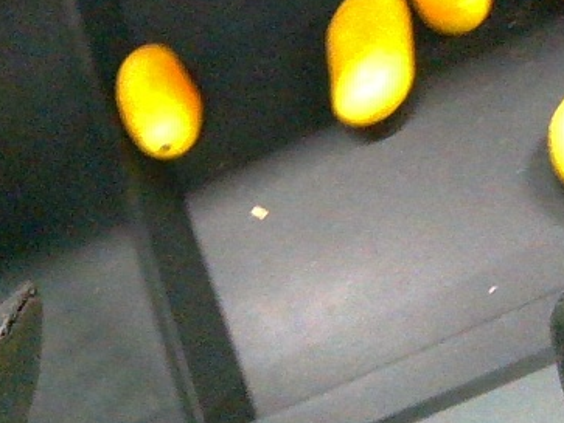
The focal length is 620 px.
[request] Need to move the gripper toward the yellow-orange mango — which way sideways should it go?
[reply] Left.
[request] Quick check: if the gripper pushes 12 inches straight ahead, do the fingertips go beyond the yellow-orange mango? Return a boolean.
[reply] False
